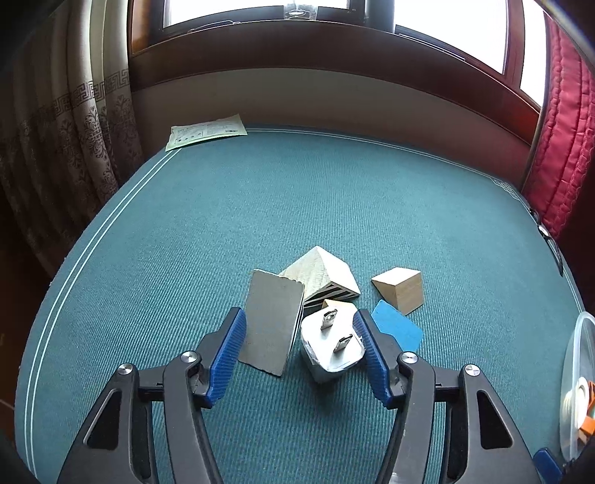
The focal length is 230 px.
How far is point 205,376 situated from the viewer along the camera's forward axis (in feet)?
0.220

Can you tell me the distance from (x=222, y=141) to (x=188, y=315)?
0.301m

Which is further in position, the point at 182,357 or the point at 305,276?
the point at 305,276

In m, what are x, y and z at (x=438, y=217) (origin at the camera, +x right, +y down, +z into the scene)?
(0.169, -0.040, 0.234)

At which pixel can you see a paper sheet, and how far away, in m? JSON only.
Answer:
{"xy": [206, 133], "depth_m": 0.346}

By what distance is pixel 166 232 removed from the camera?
195mm

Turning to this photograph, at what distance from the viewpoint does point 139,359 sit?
0.380ft

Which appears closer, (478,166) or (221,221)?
(221,221)

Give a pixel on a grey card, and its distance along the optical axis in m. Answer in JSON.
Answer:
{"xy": [272, 322], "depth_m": 0.120}

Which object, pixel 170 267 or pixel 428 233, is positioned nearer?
pixel 170 267

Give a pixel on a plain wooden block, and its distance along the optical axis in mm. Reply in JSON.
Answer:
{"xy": [401, 289], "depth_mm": 148}

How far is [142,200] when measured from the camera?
0.227 metres

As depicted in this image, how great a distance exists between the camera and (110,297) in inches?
5.60

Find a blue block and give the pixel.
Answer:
(395, 330)

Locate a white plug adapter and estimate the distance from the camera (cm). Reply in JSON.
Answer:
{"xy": [330, 351], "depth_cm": 9.4}

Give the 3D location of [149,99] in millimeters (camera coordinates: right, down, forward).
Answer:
(-368, -377, 385)

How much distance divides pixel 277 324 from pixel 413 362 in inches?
2.89

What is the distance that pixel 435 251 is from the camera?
0.197 meters

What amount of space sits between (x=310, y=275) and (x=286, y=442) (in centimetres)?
10.5

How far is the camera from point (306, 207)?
0.743 feet

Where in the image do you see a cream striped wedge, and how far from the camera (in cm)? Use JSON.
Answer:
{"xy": [322, 277], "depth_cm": 13.9}

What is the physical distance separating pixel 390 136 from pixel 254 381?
0.488 meters

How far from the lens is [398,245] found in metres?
0.199
